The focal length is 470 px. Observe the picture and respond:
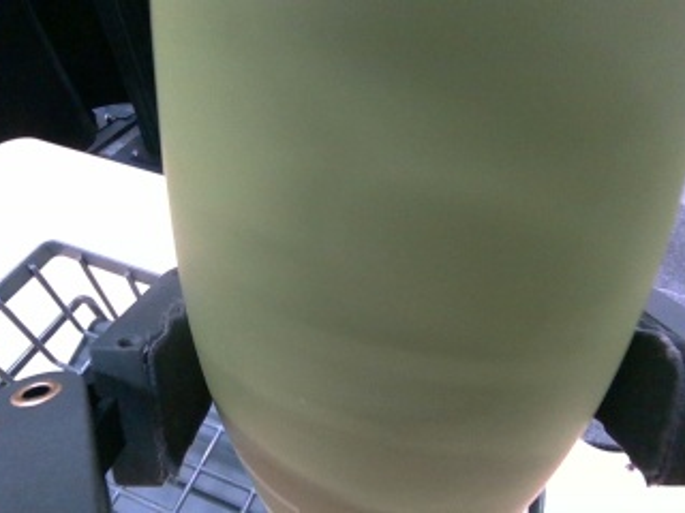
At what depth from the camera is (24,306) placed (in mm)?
323

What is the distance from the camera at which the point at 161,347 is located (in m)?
0.071

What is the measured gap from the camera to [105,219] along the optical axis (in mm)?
383

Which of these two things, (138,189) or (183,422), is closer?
(183,422)

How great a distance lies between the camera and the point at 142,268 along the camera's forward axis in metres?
0.207

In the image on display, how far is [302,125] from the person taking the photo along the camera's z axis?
0.042 m

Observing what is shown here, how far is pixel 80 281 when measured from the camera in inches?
13.14

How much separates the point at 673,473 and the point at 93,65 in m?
1.558

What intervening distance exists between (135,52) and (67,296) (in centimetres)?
106.9

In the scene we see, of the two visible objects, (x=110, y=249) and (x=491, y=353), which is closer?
(x=491, y=353)

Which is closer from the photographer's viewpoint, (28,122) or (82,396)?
(82,396)

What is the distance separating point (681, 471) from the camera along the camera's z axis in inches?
2.76

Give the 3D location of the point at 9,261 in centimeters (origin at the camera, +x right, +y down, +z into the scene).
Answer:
(-25.0, 0.4, 35.3)

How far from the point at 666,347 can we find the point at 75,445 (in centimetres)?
8.1

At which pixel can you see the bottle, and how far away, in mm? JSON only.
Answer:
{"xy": [435, 246], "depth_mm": 45}

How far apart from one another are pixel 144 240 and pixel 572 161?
369 millimetres

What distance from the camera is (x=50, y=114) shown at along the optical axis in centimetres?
121.7

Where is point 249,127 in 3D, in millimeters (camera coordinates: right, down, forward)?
(-9, -12, 44)
